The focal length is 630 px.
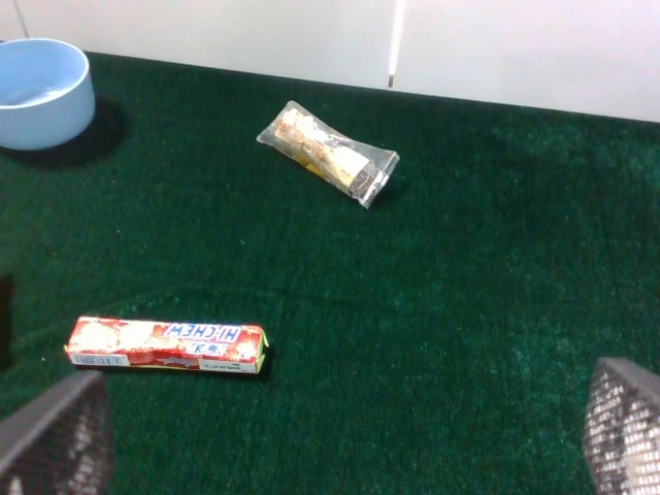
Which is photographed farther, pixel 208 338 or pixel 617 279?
pixel 617 279

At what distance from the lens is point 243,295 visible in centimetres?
47.3

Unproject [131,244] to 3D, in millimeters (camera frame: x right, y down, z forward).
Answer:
(-160, -3, 502)

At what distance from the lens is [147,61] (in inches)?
26.70

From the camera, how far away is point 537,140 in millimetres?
618

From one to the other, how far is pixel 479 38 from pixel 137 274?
0.39m

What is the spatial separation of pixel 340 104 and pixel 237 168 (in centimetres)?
14.1

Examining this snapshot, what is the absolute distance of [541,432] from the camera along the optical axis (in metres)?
0.41

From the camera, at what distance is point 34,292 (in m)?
0.47

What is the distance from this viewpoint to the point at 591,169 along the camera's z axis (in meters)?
0.59

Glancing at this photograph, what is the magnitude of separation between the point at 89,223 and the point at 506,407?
35.2 centimetres

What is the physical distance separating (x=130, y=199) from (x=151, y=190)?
0.064 ft

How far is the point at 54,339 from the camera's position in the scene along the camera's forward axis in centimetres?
44.0

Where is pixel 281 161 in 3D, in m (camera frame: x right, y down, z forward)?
(-0.047, -0.080, 0.580)

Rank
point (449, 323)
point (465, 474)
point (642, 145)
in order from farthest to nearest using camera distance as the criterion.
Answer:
point (642, 145) → point (449, 323) → point (465, 474)

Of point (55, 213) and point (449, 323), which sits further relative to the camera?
point (55, 213)

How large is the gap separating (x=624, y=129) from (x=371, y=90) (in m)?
0.26

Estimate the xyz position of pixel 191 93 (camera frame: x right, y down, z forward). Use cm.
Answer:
(-14.4, -15.8, 64.3)

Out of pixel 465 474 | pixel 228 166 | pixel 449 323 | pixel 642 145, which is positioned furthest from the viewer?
pixel 642 145

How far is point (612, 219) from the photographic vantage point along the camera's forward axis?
54.8 centimetres

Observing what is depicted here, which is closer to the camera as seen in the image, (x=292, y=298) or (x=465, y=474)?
(x=465, y=474)

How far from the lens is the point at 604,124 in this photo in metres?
0.64

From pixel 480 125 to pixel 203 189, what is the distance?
0.28 meters
